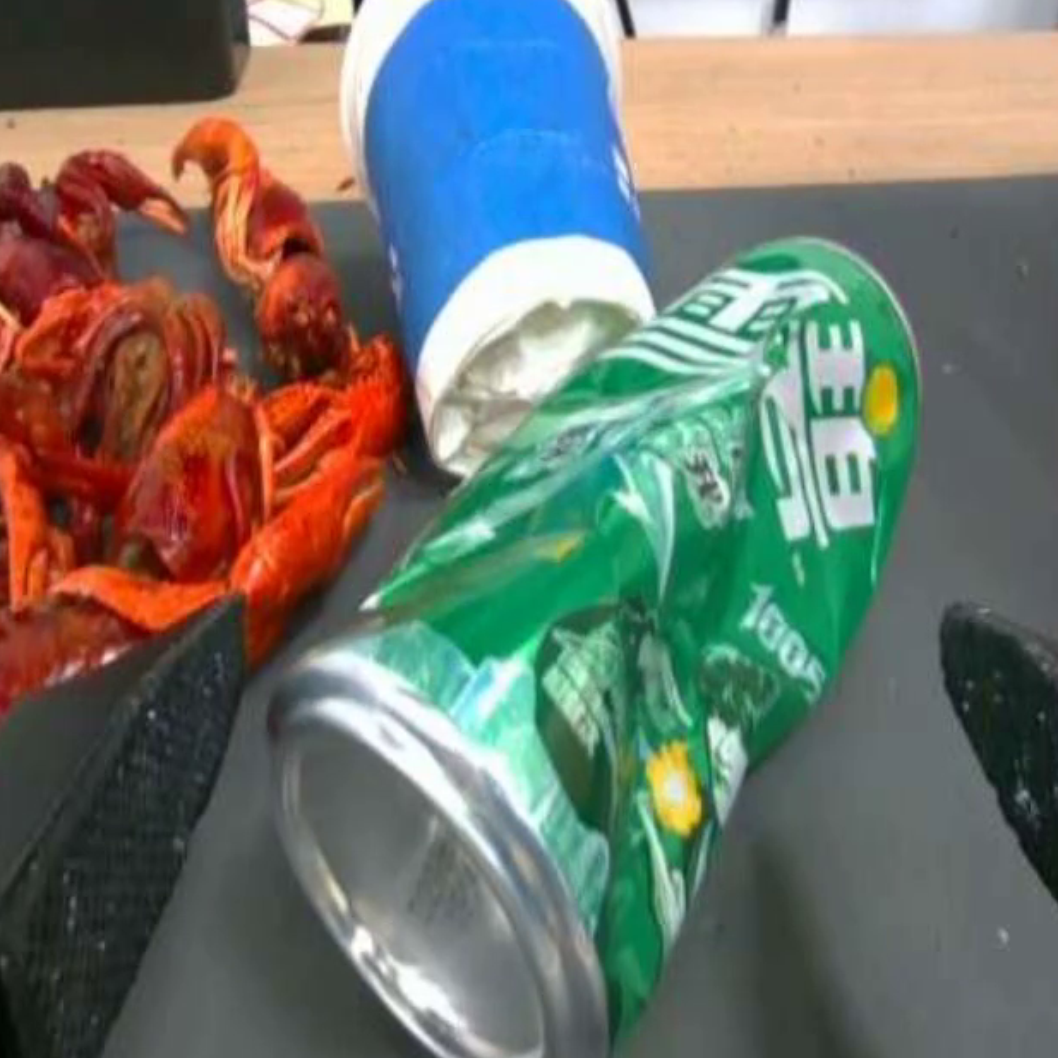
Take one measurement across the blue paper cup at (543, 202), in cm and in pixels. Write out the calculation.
Physical size ≈ 7.2 cm
Edges: (378, 223), (636, 191)
Apparent size = √((636 - 378)² + (223 - 191)²) = 260 px
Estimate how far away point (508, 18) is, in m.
0.233
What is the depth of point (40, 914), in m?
0.072
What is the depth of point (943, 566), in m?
0.202
